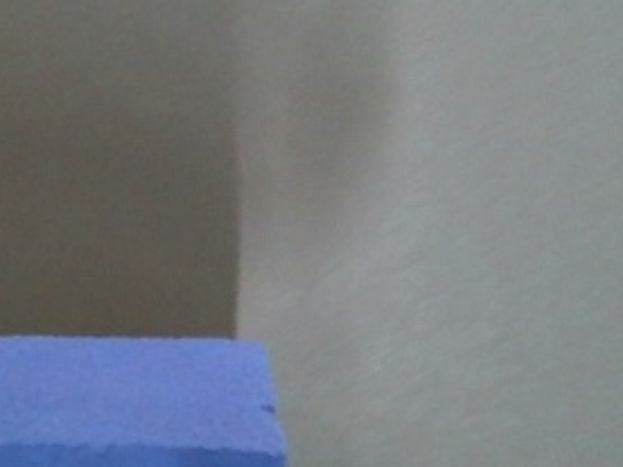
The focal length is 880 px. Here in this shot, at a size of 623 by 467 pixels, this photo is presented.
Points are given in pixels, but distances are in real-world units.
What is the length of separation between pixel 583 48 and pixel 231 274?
9.6 centimetres

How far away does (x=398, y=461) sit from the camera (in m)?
0.233

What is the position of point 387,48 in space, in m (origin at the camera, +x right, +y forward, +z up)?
(0.017, 0.209, 0.043)

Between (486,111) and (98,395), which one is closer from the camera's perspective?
(98,395)

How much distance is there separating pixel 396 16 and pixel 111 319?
102 millimetres

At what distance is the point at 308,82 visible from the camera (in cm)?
21.0

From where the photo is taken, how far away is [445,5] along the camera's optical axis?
0.679ft

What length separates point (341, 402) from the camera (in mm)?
229

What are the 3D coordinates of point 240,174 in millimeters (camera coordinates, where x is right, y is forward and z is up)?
(-18, 214, 14)

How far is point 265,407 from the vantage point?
0.143 m

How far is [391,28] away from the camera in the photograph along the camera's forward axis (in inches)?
8.17

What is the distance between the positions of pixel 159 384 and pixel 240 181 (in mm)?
78

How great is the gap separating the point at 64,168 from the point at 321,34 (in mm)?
70

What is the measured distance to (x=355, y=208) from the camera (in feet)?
0.712

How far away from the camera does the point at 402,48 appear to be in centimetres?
20.9

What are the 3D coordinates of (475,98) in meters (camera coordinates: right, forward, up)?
(0.037, 0.212, 0.031)

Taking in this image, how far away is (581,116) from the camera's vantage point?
0.214 meters

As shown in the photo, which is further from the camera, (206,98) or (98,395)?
(206,98)

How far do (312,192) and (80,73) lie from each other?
6.3 cm

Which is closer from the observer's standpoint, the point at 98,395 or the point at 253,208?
the point at 98,395

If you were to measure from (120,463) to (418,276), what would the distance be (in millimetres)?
113
